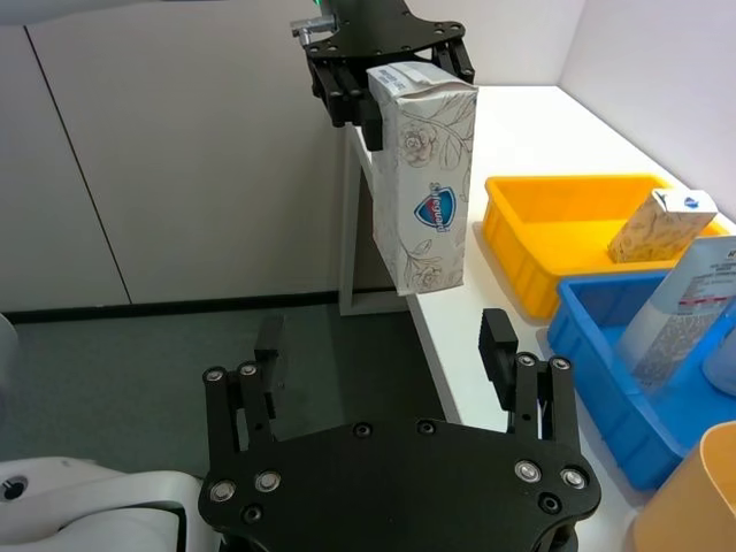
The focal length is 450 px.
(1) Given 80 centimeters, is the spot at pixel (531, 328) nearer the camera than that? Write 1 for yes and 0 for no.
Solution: 1
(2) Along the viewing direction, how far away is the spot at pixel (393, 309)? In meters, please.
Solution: 1.401 meters
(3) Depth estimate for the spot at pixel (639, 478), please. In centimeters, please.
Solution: 33.7 centimeters
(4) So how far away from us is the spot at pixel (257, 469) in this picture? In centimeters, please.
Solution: 11.2 centimeters
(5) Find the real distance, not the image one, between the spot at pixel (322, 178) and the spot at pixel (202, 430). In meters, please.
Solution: 0.668 meters
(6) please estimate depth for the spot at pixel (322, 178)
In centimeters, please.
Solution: 109.3 centimeters
